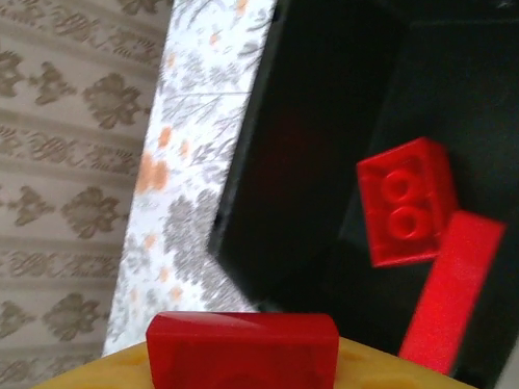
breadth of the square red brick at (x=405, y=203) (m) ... 0.037
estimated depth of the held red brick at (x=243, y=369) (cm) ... 7.0
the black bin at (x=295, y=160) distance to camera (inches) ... 7.3
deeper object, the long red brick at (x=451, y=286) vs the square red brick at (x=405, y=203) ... square red brick
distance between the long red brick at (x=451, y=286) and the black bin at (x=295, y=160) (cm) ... 8.2
